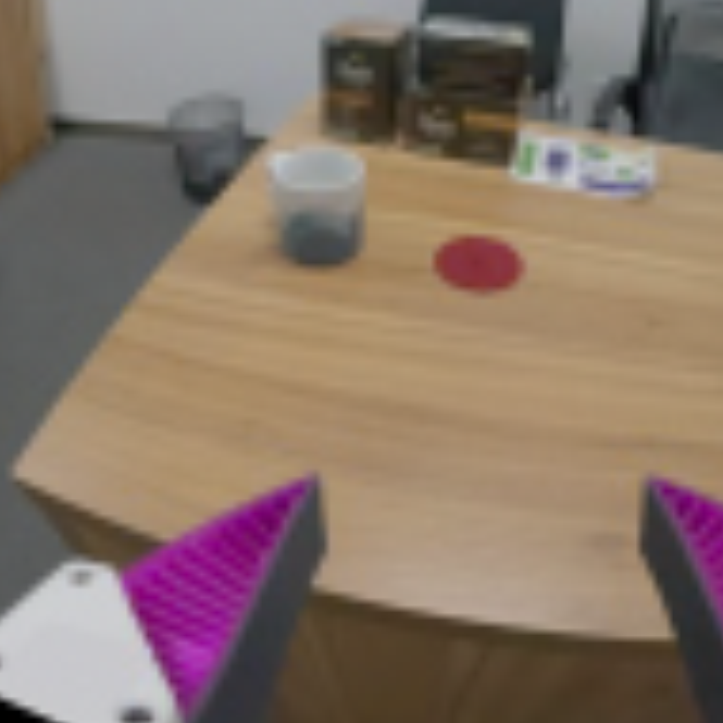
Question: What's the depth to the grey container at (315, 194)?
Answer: Roughly 61.5 cm.

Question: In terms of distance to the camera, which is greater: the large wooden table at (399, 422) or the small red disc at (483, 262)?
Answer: Farther: the small red disc

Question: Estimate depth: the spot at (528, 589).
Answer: The depth is 42.6 cm.

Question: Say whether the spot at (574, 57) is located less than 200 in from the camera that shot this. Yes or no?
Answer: Yes

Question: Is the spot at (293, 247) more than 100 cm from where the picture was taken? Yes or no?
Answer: No

